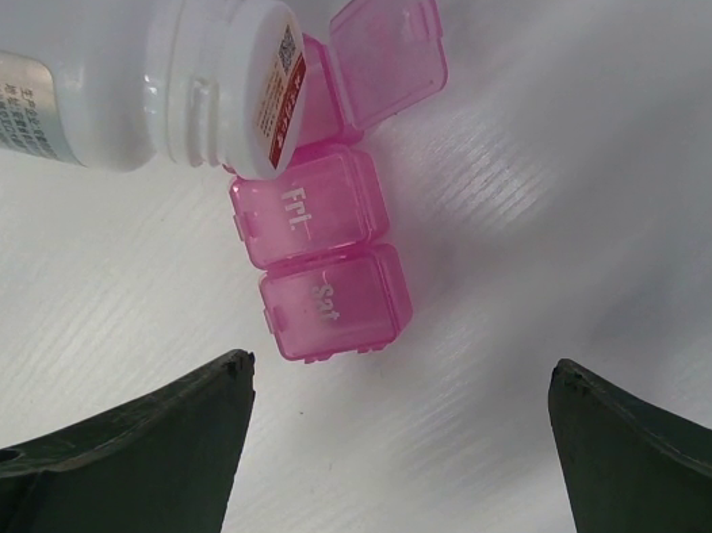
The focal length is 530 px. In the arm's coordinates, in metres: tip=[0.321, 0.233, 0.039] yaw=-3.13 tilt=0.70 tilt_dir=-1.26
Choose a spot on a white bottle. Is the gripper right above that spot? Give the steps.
White bottle: at (100, 73)
Where the gripper would land: (416, 345)
Error right in the picture ≈ -0.041 m
Error up in the picture ≈ 0.069 m
Picture right, in the arm's axes = (cos(yaw), sin(yaw)) = (cos(-3.13), sin(-3.13)) = (-1.000, -0.012)
Picture up, in the arm's axes = (-sin(yaw), cos(yaw)) = (0.012, -1.000)
Move = error right × picture right + error up × picture up = -0.041 × (-1.000, -0.012) + 0.069 × (0.012, -1.000) = (0.042, -0.069) m
Goal = tip + move = (0.321, 0.233) + (0.042, -0.069) = (0.363, 0.164) m
Distance to move = √(0.042² + (-0.069)²) = 0.081 m
Lined up (within 0.02 m)? 0.081 ≥ 0.02, so no
